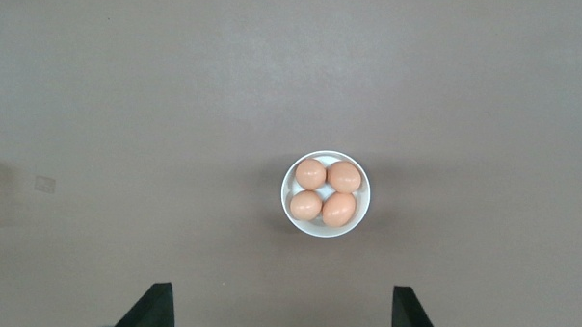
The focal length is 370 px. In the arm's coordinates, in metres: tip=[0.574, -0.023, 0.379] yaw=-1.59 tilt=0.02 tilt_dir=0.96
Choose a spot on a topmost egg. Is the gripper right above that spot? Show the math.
Topmost egg: at (309, 171)
Going straight down, the gripper lands at: (304, 177)
Offset right in the image ≈ 0.007 m
Offset up in the image ≈ 0.008 m
Image right, in the arm's axes = (cos(yaw), sin(yaw)) = (cos(-1.59), sin(-1.59)) = (-0.019, -1.000)
Image up, in the arm's axes = (-sin(yaw), cos(yaw)) = (1.000, -0.019)
Move = offset right × image right + offset up × image up = 0.007 × (-0.019, -1.000) + 0.008 × (1.000, -0.019) = (0.008, -0.007) m
Goal = tip + move = (0.574, -0.023) + (0.008, -0.007) = (0.582, -0.030) m
Distance to move = √(0.008² + (-0.007)²) = 0.011 m
Lined up (within 0.02 m)? 0.011 < 0.02, so yes
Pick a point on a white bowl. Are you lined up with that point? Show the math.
White bowl: at (315, 228)
Going straight down, the gripper lands at: (304, 177)
Offset right in the image ≈ 0.013 m
Offset up in the image ≈ -0.075 m
Image right, in the arm's axes = (cos(yaw), sin(yaw)) = (cos(-1.59), sin(-1.59)) = (-0.019, -1.000)
Image up, in the arm's axes = (-sin(yaw), cos(yaw)) = (1.000, -0.019)
Move = offset right × image right + offset up × image up = 0.013 × (-0.019, -1.000) + (-0.075) × (1.000, -0.019) = (-0.075, -0.012) m
Goal = tip + move = (0.574, -0.023) + (-0.075, -0.012) = (0.499, -0.035) m
Distance to move = √((-0.075)² + (-0.012)²) = 0.076 m
Lined up (within 0.02 m)? 0.076 ≥ 0.02, so no
